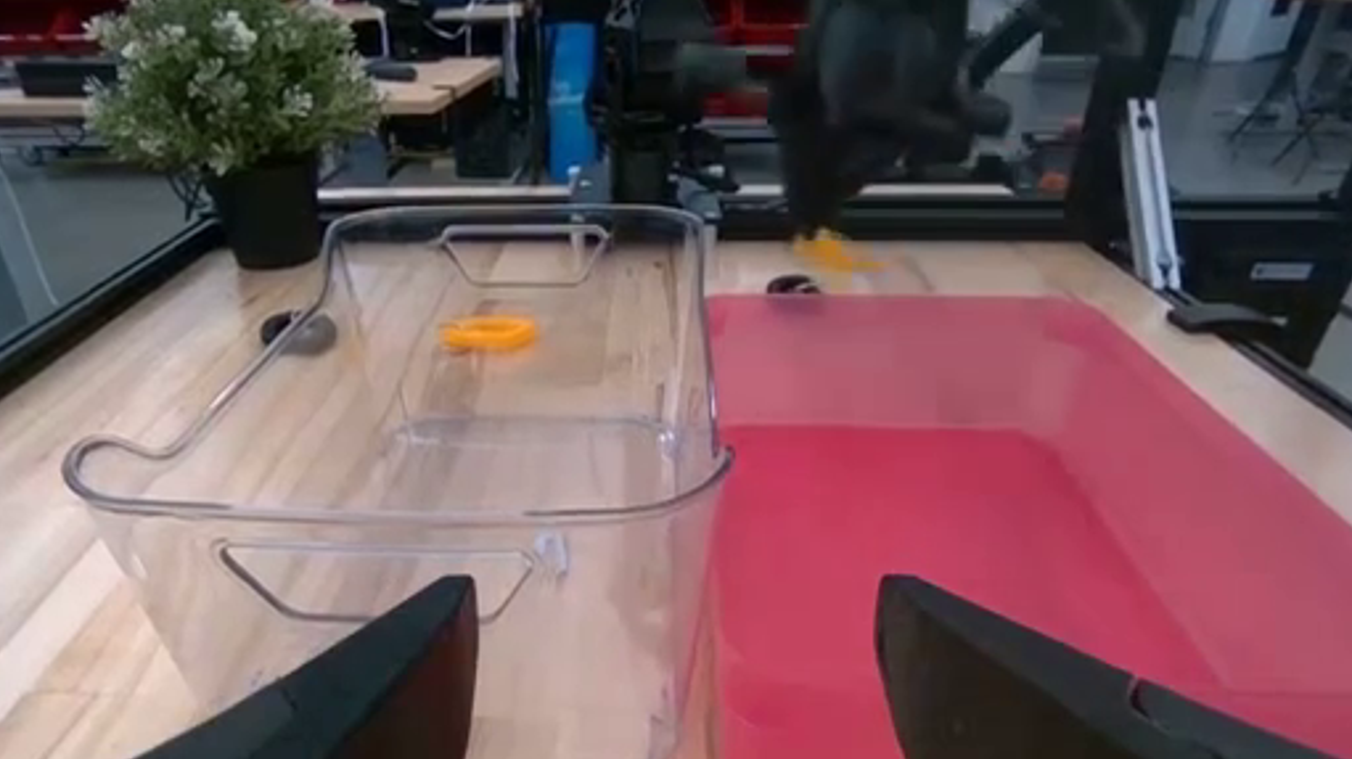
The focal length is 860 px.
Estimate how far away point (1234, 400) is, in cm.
48.8
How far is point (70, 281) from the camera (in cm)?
303.0
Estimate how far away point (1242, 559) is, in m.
0.284
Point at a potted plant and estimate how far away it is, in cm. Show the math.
Location: (242, 91)
Edge pixels: (91, 128), (371, 128)
Size in pixels = 371 − 91 = 280 px
Physical size ≈ 19.1 cm
Distance = focal length × physical size ÷ size in pixels = 860 × 19.1 ÷ 280 = 58.7 cm
